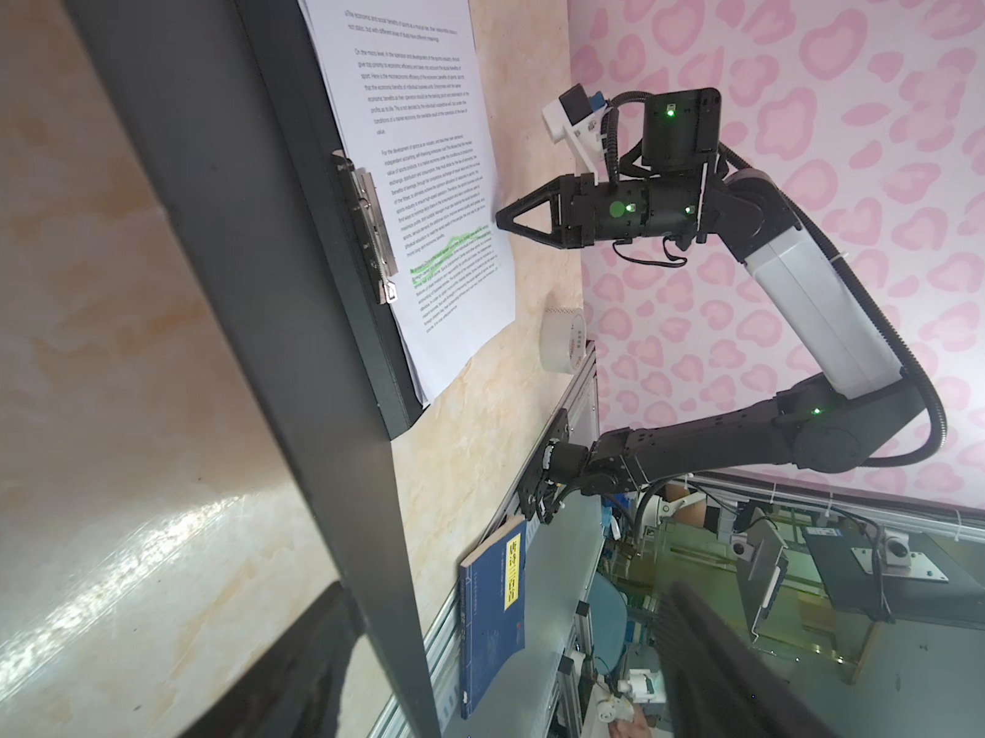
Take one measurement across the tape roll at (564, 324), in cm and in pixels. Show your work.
Actual size ~ 9.2 cm
Edge pixels: (562, 308), (562, 372)
Size in pixels = 372 - 308 = 64 px
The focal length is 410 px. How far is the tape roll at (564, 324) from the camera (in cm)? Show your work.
Distance = focal length * actual size / size in pixels = 410 * 9.2 / 64 = 58.9 cm
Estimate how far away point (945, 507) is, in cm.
75.3
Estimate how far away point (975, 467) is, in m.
0.717
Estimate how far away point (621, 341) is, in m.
0.892
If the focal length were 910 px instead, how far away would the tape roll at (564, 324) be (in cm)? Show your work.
Distance = focal length * actual size / size in pixels = 910 * 9.2 / 64 = 130.8 cm
